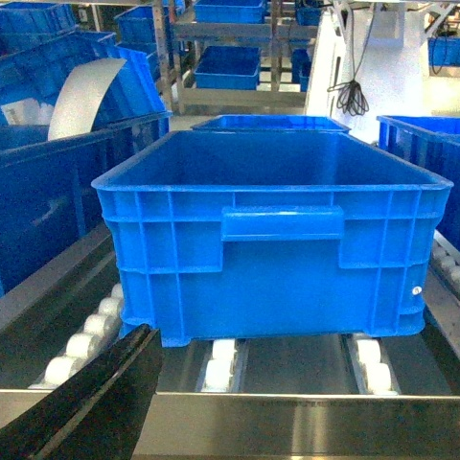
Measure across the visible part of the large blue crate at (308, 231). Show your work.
Physical size ≈ 28.9 cm
Edge pixels: (114, 241), (435, 226)
Apparent size = √((435 − 114)² + (241 − 226)²) = 321 px
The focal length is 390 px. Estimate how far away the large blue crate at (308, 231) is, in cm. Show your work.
Depth = focal length × physical size ÷ apparent size = 390 × 28.9 ÷ 321 = 35.1 cm
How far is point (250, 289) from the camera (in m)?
0.36
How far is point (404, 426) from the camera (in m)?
0.31
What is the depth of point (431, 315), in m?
0.41
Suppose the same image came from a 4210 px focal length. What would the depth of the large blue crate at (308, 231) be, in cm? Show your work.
Depth = focal length × physical size ÷ apparent size = 4210 × 28.9 ÷ 321 = 379.0 cm
